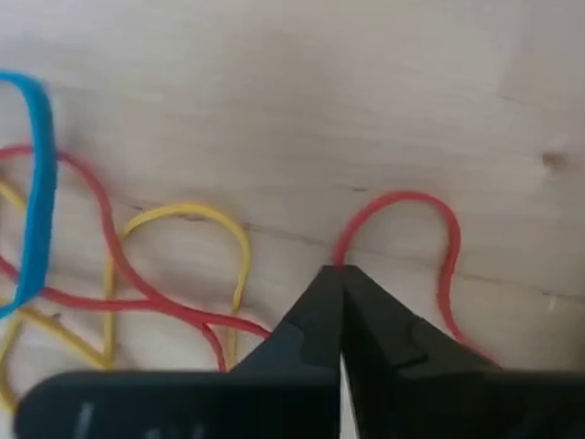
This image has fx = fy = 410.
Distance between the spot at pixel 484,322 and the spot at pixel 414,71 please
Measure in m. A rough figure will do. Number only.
0.07
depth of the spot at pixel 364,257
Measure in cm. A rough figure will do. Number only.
11
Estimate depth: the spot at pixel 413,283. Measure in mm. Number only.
110
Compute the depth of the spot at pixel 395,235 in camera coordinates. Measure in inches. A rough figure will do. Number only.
4
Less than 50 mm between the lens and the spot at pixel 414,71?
no
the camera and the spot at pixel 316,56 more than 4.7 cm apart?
yes
